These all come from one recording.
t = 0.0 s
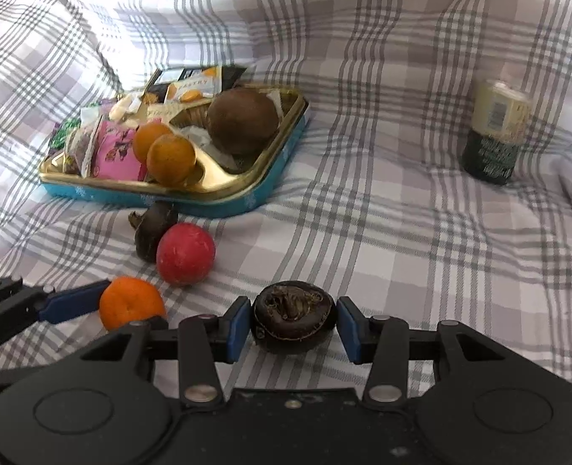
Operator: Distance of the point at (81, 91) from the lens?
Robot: Approximately 14.4 inches.
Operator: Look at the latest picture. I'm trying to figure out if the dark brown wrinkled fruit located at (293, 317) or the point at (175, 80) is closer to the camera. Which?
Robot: Should be the dark brown wrinkled fruit located at (293, 317).
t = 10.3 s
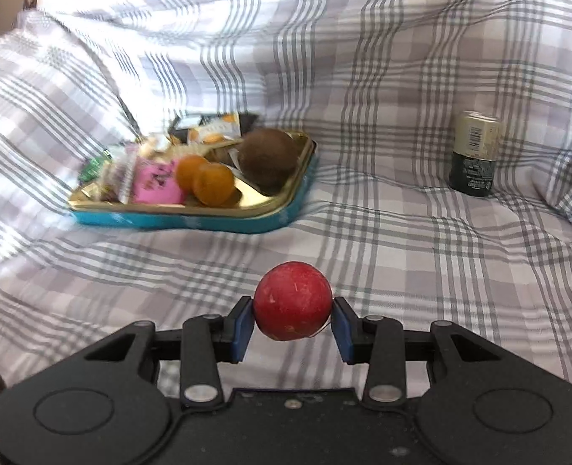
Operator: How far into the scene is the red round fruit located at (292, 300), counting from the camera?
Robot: 5.0 inches, roughly.
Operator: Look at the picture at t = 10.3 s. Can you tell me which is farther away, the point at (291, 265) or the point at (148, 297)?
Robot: The point at (148, 297) is farther.
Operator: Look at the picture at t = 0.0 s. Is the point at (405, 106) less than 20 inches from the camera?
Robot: Yes
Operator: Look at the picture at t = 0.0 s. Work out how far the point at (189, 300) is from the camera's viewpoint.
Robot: Roughly 7.8 inches from the viewpoint.
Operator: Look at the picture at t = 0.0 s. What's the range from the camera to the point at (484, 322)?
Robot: Around 6.5 inches.
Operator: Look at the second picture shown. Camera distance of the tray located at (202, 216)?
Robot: It's roughly 11.2 inches from the lens.
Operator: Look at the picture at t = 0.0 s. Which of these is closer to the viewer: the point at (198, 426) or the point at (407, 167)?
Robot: The nearer one is the point at (198, 426).
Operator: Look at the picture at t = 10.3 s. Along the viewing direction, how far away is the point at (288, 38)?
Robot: 12.4 inches, roughly.
